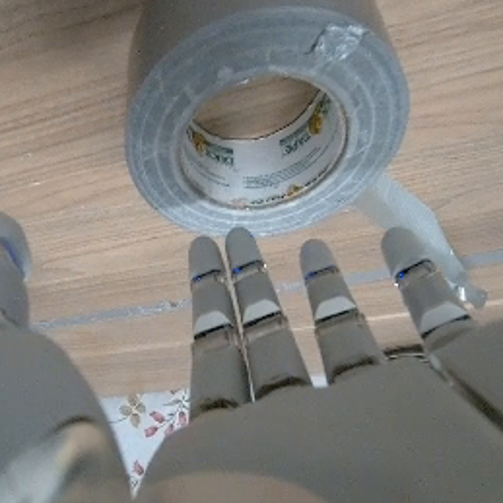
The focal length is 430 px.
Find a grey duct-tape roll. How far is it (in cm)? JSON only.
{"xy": [261, 12], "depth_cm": 16.0}
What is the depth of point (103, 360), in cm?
57.4
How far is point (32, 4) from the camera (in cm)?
20.1
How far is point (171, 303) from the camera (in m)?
0.452
